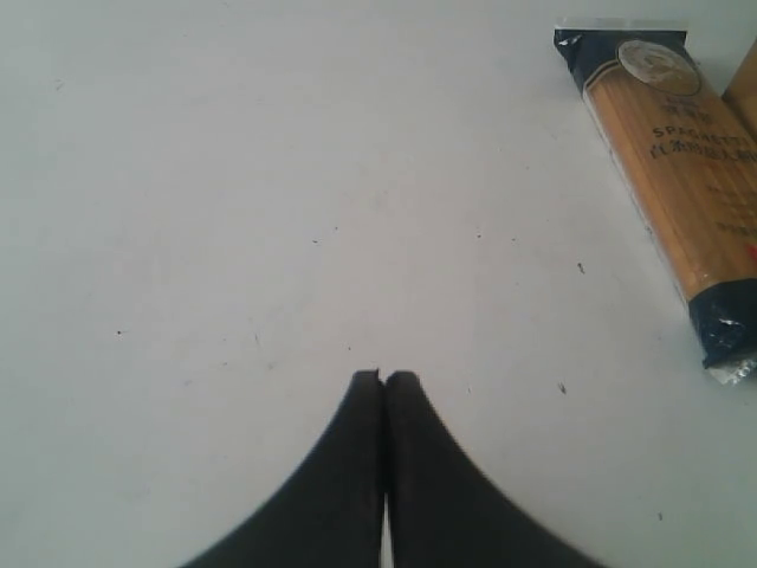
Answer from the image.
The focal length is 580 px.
[INFO] fingertip plane to the spaghetti packet at (x=680, y=179): 20.4 cm
